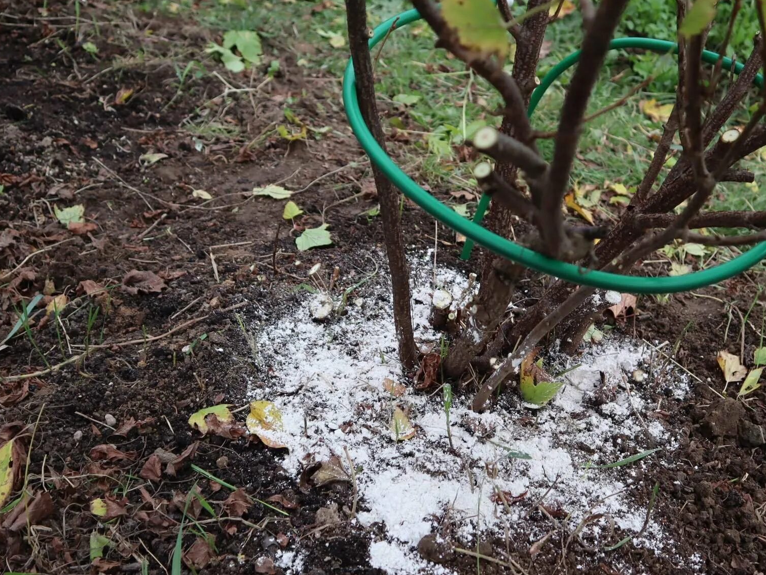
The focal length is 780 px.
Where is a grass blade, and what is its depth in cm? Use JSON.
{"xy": [234, 488], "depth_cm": 77.8}
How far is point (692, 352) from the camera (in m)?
0.965
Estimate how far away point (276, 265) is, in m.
1.000
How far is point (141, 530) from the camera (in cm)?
75.0
